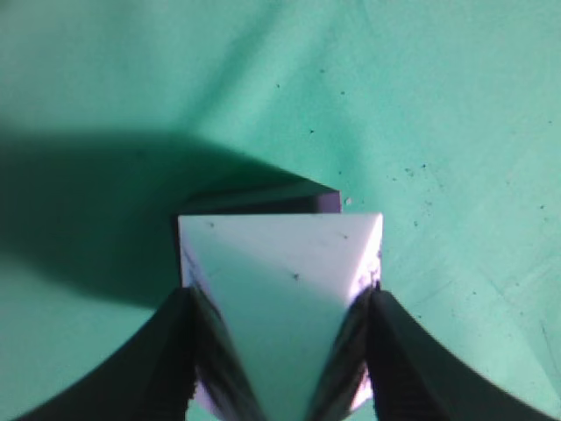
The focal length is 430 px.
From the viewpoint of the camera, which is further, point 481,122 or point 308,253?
point 481,122

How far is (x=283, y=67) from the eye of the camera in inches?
8.08

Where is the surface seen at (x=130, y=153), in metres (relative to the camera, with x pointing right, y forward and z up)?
(-0.070, 0.199, 0.019)

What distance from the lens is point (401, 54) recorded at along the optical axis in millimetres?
212

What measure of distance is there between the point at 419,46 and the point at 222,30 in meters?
0.096

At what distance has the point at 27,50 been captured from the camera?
0.628 feet

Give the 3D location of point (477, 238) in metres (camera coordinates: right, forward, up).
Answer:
(0.101, 0.224, -0.023)

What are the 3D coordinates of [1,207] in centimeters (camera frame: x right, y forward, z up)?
(-12.5, 19.3, -0.6)

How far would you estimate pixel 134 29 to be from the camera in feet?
0.644

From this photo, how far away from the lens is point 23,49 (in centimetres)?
19.1

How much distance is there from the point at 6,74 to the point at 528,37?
0.816ft

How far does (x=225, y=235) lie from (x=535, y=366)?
0.214 metres

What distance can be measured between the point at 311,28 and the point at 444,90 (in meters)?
0.073

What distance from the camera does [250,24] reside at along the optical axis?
20.2cm

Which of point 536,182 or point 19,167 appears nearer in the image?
point 19,167

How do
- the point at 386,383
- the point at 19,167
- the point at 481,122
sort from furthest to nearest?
the point at 481,122 > the point at 19,167 > the point at 386,383

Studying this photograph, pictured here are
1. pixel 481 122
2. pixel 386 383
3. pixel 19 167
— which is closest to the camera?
pixel 386 383

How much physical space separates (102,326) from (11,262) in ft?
0.163

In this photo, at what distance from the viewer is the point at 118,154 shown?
0.198 meters

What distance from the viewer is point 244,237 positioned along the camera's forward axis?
0.106 m

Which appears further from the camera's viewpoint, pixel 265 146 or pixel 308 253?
pixel 265 146

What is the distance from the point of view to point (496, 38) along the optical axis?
0.712 ft

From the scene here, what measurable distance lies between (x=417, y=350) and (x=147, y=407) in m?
0.051
